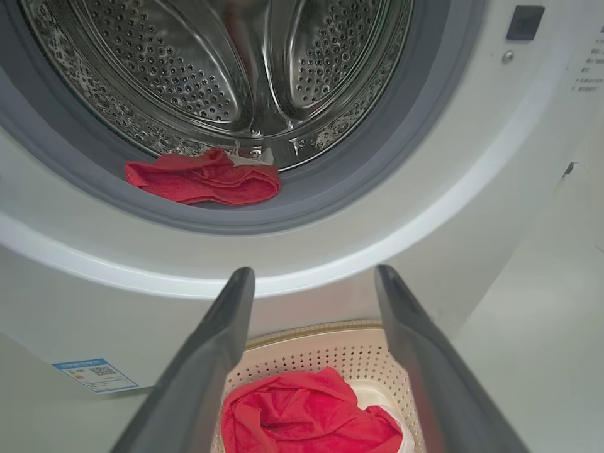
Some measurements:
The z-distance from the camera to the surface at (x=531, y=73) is 0.21 meters.
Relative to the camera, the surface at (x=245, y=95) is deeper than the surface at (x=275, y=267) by 0.22 meters.
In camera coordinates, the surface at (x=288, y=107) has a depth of 0.55 meters.
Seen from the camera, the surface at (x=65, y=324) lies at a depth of 0.31 meters.
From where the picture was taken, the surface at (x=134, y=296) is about 0.30 meters away.
